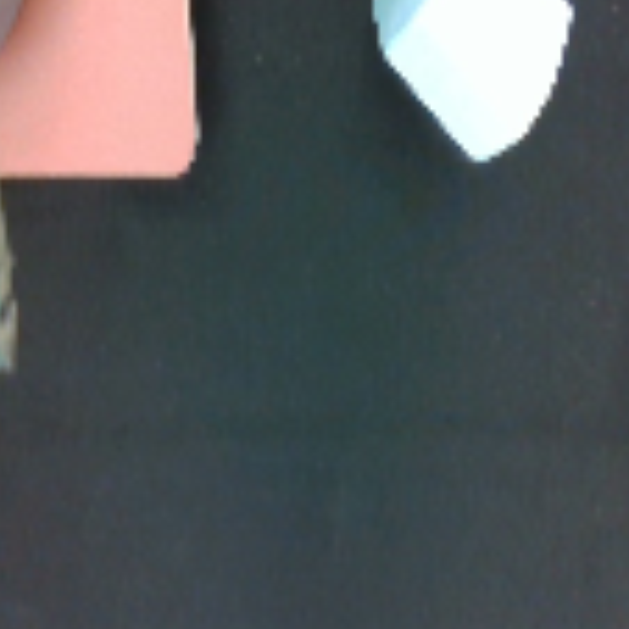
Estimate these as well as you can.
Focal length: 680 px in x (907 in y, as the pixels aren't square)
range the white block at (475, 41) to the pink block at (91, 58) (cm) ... 13
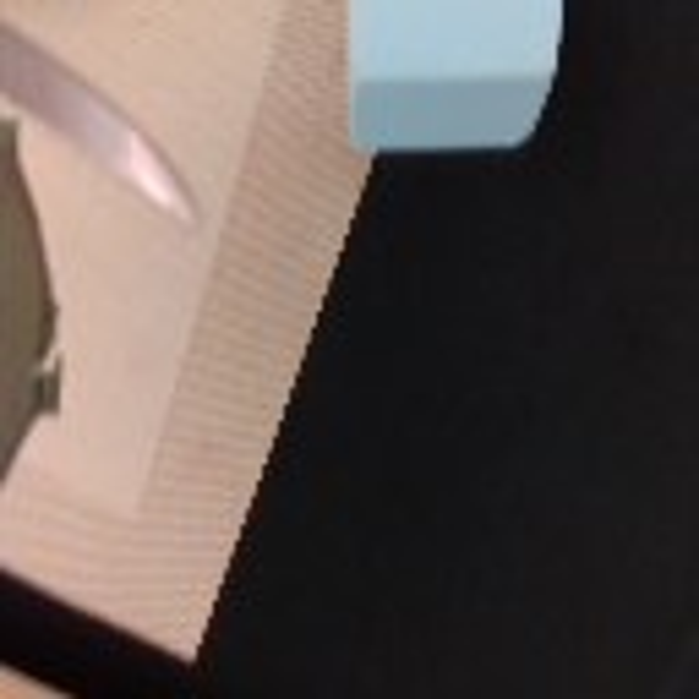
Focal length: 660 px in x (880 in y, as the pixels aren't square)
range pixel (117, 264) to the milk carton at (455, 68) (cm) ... 15
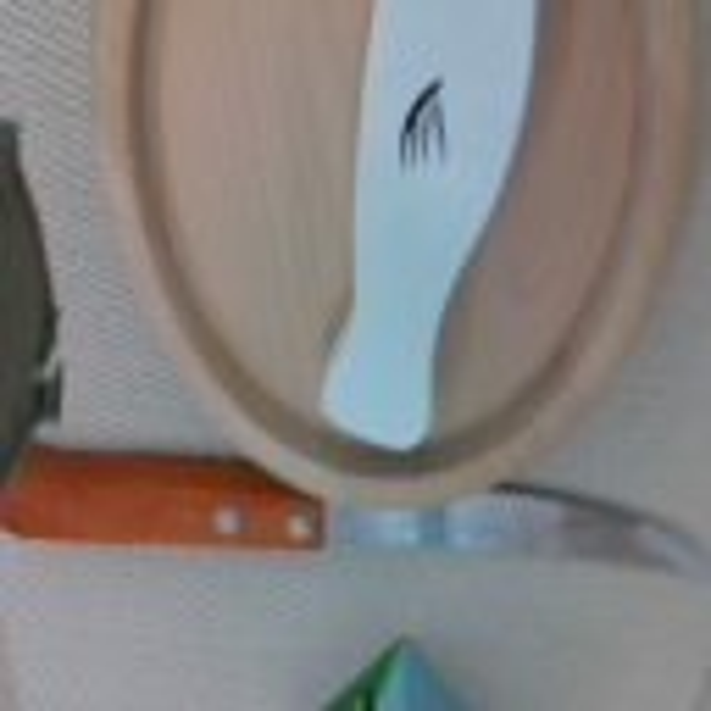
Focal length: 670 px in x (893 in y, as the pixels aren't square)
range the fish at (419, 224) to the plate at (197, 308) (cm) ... 5
